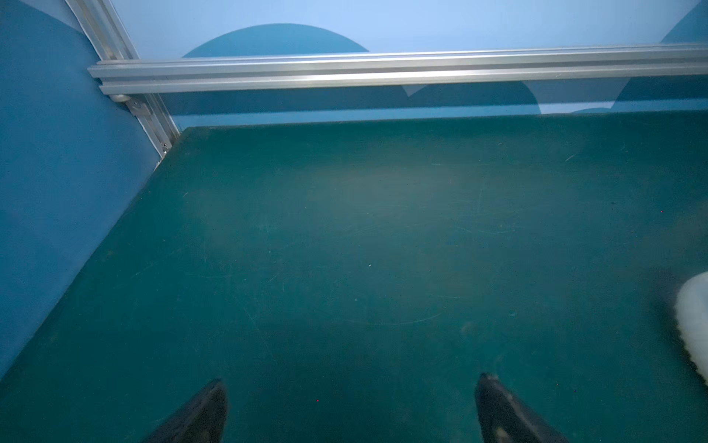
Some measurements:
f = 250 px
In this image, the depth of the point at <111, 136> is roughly 332 mm.
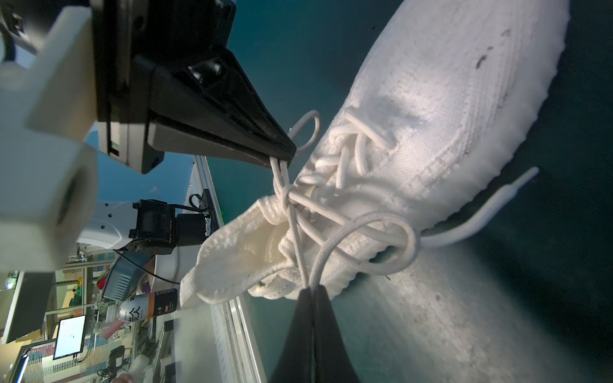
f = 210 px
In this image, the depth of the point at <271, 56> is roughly 317 mm.
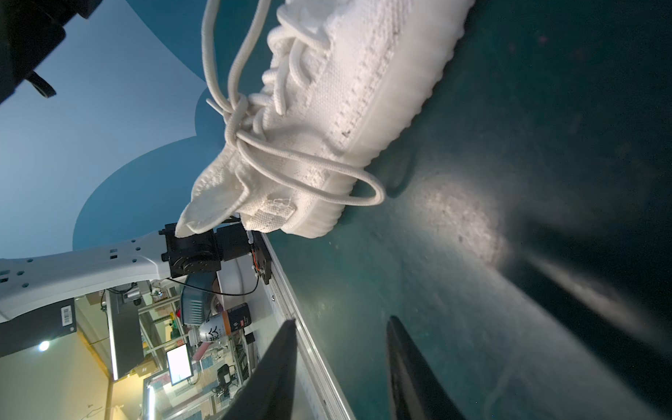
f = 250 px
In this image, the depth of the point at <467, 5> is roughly 77 mm.
